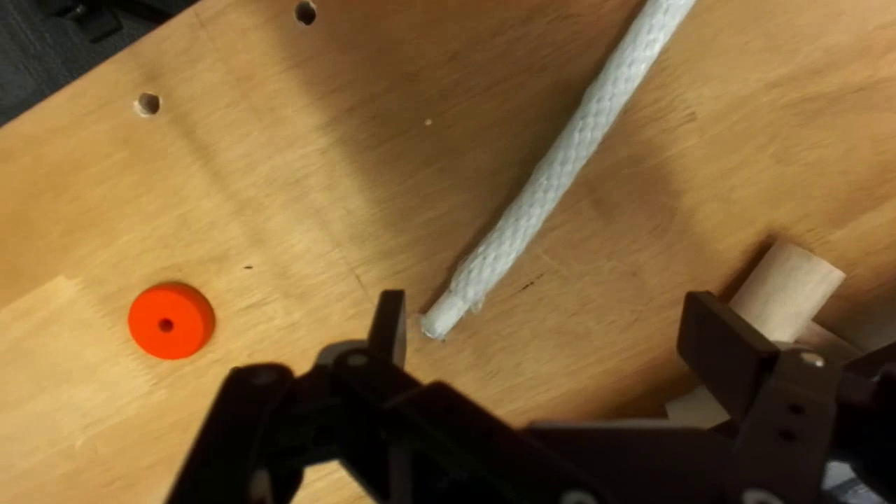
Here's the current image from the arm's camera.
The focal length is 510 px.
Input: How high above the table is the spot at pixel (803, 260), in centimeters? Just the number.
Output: 2
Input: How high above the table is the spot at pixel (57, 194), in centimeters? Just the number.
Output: 0
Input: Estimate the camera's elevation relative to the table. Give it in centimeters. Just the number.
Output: 23
